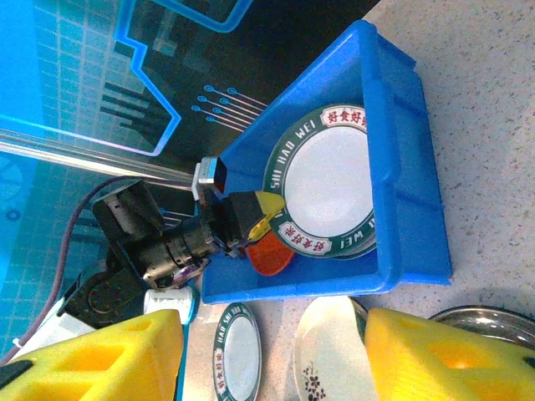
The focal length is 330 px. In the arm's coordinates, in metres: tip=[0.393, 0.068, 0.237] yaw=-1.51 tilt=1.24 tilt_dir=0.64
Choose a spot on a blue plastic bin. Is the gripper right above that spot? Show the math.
Blue plastic bin: at (415, 204)
Spot straight below the gripper: right of the picture
Offset right in the picture ≈ -0.056 m
Offset up in the picture ≈ 0.104 m
Picture right, in the arm's axes = (cos(yaw), sin(yaw)) = (cos(-1.51), sin(-1.51)) = (0.061, -0.998)
Picture up, in the arm's axes = (-sin(yaw), cos(yaw)) = (0.998, 0.061)
Move = offset right × picture right + offset up × picture up = -0.056 × (0.061, -0.998) + 0.104 × (0.998, 0.061) = (0.100, 0.062) m
New position = tip + move = (0.393, 0.068) + (0.100, 0.062) = (0.493, 0.130) m
Distance to move = √(0.100² + 0.062²) = 0.118 m
Lined up (within 0.02 m)? 0.118 ≥ 0.02, so no
